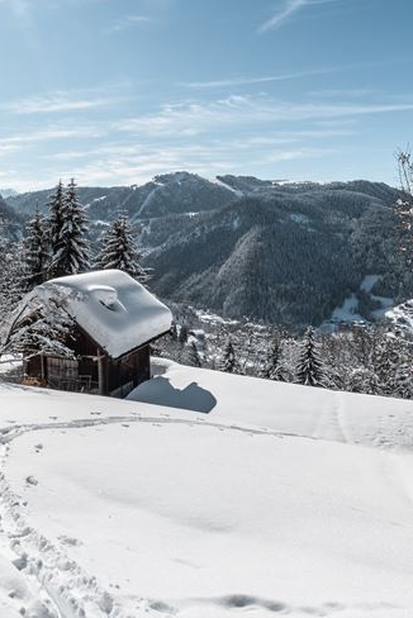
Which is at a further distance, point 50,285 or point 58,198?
point 58,198

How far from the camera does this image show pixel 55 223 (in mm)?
32116

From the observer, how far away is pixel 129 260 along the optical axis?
34221 mm

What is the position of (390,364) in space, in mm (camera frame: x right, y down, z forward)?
(17679, 5167, 54537)

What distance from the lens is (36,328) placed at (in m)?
18.9

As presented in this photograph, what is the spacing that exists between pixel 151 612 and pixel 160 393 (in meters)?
20.5

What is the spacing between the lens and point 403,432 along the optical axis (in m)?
20.9

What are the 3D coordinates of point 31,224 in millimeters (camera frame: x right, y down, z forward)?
(-11092, -5315, 31522)

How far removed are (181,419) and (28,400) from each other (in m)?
3.50

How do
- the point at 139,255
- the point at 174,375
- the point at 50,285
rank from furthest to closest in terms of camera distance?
the point at 139,255
the point at 174,375
the point at 50,285

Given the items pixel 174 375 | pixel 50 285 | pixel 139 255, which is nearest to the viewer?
pixel 50 285

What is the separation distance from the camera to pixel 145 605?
12.4 feet

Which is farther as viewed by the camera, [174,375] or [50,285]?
[174,375]

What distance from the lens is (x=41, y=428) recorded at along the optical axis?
335 inches

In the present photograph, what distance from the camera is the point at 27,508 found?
520 cm

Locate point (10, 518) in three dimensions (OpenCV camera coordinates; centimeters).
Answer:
(-185, 195, 488)

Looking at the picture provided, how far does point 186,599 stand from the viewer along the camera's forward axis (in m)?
3.96

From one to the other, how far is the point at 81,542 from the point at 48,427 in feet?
14.3

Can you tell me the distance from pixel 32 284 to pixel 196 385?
1335 centimetres

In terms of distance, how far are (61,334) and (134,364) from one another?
205 inches

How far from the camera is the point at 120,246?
111ft

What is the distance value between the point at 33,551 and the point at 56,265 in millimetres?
29129
